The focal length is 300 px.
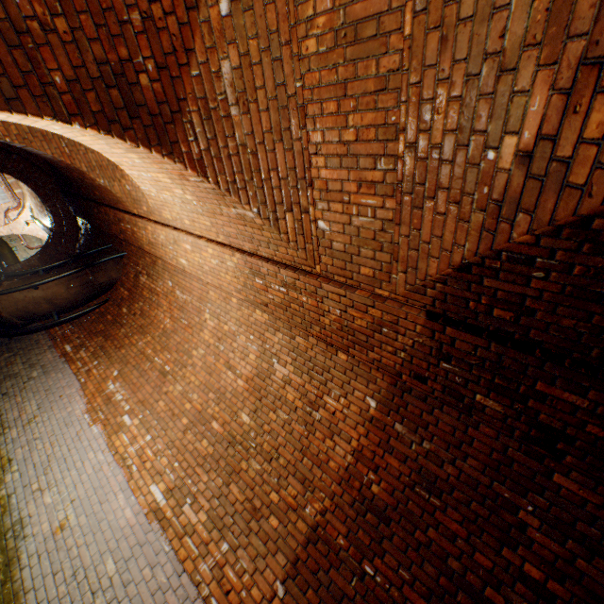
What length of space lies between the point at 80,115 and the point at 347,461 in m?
4.35

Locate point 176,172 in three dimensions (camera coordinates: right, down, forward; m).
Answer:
(-1.32, -1.37, 3.18)

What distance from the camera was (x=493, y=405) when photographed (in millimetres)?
2361

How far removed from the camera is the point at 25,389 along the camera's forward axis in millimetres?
6270

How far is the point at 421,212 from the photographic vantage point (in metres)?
2.09

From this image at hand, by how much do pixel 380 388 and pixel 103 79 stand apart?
385 centimetres

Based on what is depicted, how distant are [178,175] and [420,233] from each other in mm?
2589

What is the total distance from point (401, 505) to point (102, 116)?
184 inches

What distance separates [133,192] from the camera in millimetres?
5848

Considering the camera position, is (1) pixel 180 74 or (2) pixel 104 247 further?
(2) pixel 104 247

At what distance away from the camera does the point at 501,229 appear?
62.3 inches

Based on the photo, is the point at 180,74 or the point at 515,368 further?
the point at 180,74

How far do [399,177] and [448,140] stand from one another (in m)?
0.42

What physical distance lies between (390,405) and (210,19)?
3.78 meters

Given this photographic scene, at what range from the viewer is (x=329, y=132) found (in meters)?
2.33

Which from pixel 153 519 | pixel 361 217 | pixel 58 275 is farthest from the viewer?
pixel 58 275

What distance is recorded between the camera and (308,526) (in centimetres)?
345

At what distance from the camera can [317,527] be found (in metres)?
3.40

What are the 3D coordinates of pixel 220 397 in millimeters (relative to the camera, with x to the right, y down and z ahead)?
(-1327, 1557, 4910)

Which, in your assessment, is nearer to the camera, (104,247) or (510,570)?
(510,570)

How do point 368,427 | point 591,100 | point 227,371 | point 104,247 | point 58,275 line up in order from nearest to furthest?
point 591,100
point 368,427
point 227,371
point 58,275
point 104,247

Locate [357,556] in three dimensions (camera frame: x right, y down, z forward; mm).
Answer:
(571, 2629, 3121)

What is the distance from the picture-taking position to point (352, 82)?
80.0 inches
